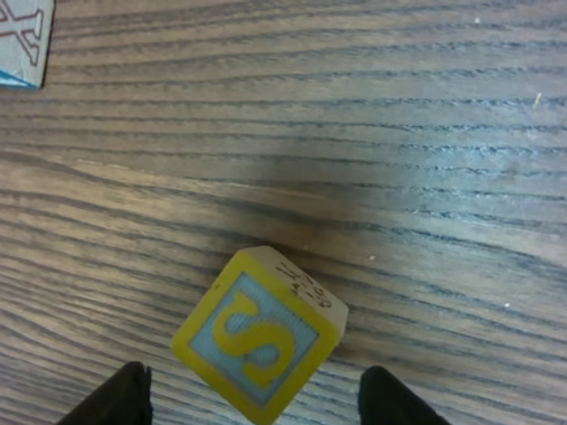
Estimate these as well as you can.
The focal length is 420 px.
(1) Suppose someone exchanges the positions of the red drawing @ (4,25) and the cube @ (262,330); where would the cube @ (262,330) sit relative to the red drawing in the photo, left or right?
Solution: left
(2) To move the view from the cube @ (262,330) over to the red drawing, should the frame pan right or left?
Solution: left
